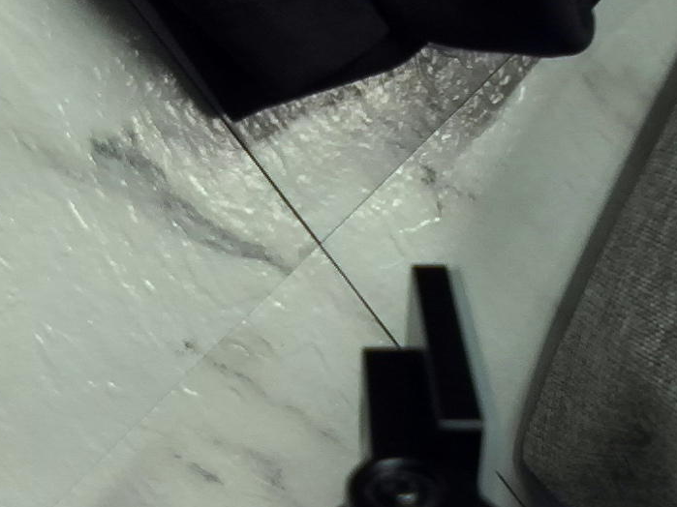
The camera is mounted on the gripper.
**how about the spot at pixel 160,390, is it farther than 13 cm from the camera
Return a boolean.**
true

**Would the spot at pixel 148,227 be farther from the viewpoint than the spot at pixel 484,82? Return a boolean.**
false

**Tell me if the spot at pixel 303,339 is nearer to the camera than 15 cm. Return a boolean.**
false

